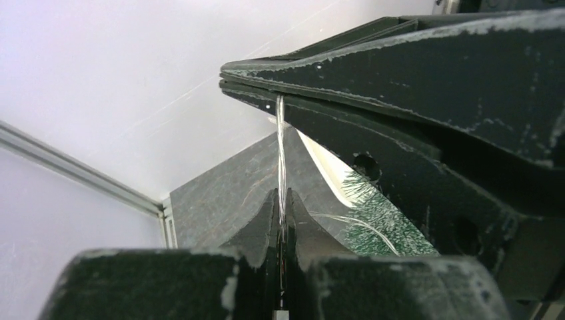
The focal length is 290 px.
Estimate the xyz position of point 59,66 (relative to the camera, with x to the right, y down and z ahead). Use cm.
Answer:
(-38.4, -16.0, 48.1)

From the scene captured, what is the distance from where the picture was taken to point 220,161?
0.80 meters

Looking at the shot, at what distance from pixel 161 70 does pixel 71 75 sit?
147 mm

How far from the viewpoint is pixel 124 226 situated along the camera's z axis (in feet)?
2.26

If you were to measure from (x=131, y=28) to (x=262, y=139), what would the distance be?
0.40 meters

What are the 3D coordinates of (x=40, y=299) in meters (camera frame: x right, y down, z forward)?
(-0.382, 0.213, 0.444)

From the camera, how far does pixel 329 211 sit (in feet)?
2.03

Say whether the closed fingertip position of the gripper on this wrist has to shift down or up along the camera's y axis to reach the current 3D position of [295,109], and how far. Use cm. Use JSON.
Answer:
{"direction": "up", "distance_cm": 3.5}

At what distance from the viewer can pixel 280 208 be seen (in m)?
0.12

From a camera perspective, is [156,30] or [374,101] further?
[156,30]

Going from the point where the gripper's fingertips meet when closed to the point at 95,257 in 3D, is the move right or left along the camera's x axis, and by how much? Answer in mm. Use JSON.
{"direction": "left", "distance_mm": 20}

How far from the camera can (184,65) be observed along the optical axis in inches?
22.12

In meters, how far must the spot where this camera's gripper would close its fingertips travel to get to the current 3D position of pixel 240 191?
0.59

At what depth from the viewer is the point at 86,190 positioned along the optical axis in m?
0.64

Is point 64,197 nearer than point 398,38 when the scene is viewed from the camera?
No

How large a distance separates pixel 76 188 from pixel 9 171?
0.13m

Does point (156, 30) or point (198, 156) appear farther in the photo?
point (198, 156)

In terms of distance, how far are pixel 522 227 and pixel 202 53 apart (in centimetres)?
59.2

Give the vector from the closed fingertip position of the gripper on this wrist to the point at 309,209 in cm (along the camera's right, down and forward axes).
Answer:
(5.1, 8.8, 48.7)

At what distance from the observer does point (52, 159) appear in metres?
0.57

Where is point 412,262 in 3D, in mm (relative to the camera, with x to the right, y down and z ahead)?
(14, 11, 33)

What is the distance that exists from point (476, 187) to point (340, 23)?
650 mm

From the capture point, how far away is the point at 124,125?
605 millimetres

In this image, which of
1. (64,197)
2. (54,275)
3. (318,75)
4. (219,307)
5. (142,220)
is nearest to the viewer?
(219,307)

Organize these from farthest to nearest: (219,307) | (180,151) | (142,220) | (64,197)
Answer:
(142,220)
(180,151)
(64,197)
(219,307)

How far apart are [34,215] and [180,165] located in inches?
12.23

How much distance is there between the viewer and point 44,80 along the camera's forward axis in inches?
19.16
